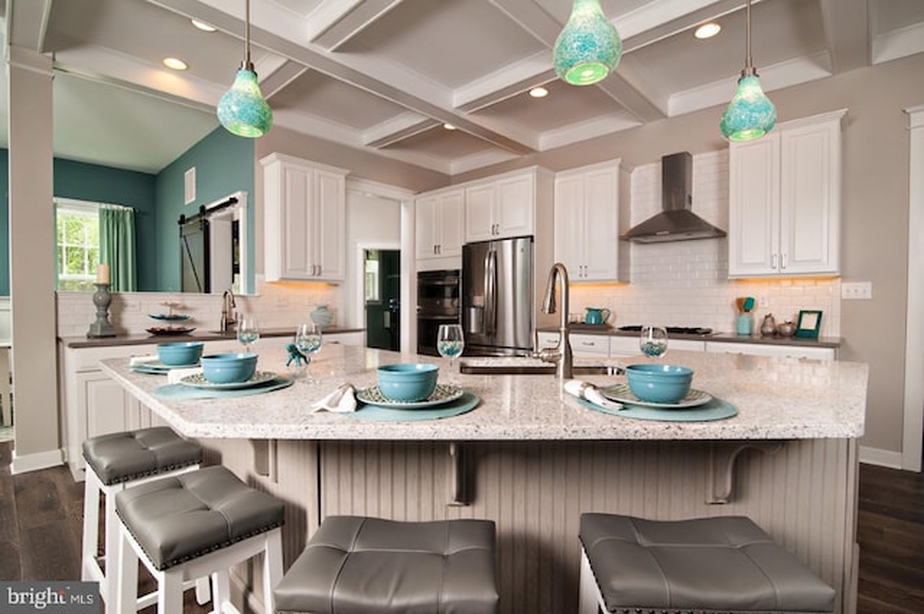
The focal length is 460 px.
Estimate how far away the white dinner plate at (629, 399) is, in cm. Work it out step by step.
Edges: (599, 390), (713, 399)
Actual size ≈ 27.3 cm
Size in the image = √((713 − 599)² + (399 − 390)²) = 114 px
Depth = focal length × actual size / size in the image = 460 × 27.3 / 114 = 110.2 cm
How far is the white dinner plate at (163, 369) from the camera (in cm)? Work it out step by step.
Edges: (130, 367), (199, 367)
Actual size ≈ 24.6 cm
Size in the image = 199 − 130 = 69 px
Depth = focal length × actual size / size in the image = 460 × 24.6 / 69 = 164.0 cm
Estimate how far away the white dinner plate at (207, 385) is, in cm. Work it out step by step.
Edges: (178, 382), (274, 380)
Actual size ≈ 27.1 cm
Size in the image = √((274 − 178)² + (382 − 380)²) = 96 px
Depth = focal length × actual size / size in the image = 460 × 27.1 / 96 = 129.9 cm
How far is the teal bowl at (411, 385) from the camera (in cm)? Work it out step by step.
Edges: (376, 382), (437, 382)
Actual size ≈ 14.0 cm
Size in the image = 437 − 376 = 61 px
Depth = focal length × actual size / size in the image = 460 × 14.0 / 61 = 105.6 cm
